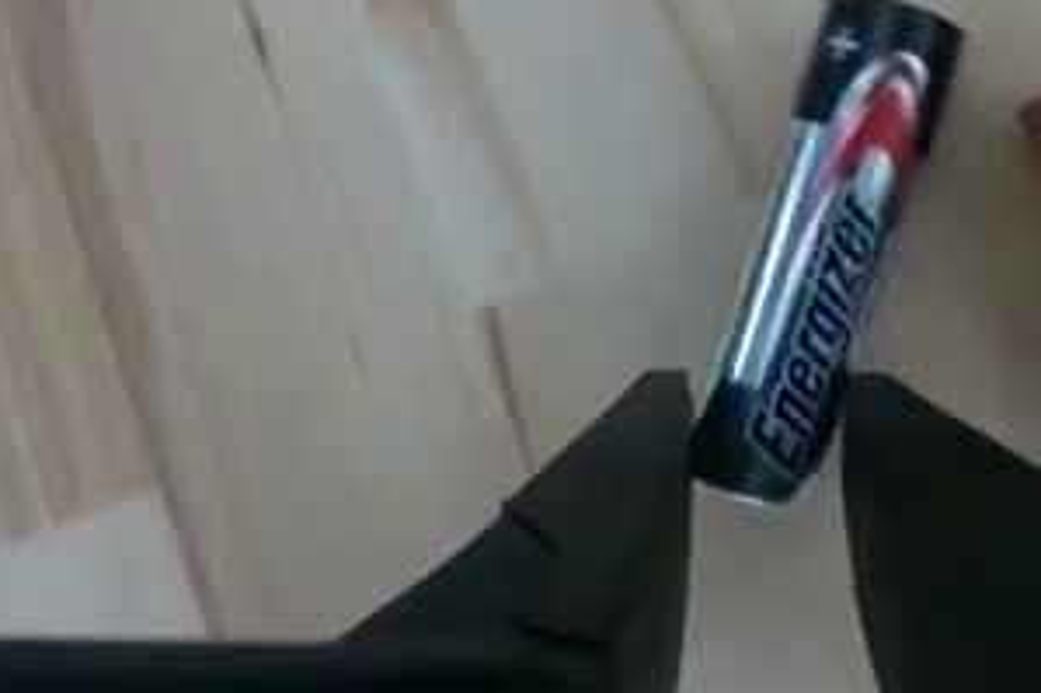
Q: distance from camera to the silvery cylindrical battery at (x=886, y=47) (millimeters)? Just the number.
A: 105
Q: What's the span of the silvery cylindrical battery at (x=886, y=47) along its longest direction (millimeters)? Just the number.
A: 48
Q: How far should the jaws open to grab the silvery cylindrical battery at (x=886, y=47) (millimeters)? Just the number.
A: 11
